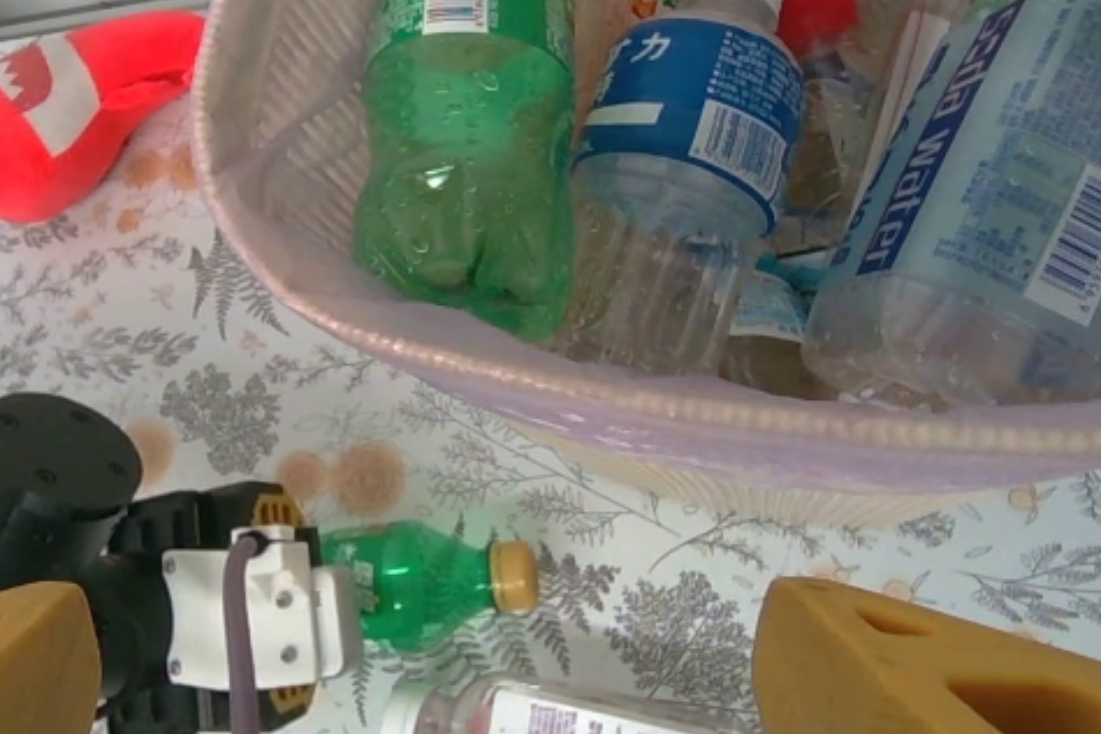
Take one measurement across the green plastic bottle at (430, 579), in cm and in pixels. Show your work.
Actual size ≈ 5.1 cm
Endpoints: (424, 527), (439, 639)
Size in the image = √((439 − 424)² + (639 − 527)²) = 113 px
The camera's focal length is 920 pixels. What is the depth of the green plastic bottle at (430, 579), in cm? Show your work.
Depth = focal length × actual size / size in the image = 920 × 5.1 / 113 = 41.5 cm
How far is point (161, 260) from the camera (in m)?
0.590
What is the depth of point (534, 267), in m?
0.230
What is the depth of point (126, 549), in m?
0.391
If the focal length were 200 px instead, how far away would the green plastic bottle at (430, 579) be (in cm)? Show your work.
Depth = focal length × actual size / size in the image = 200 × 5.1 / 113 = 9.0 cm
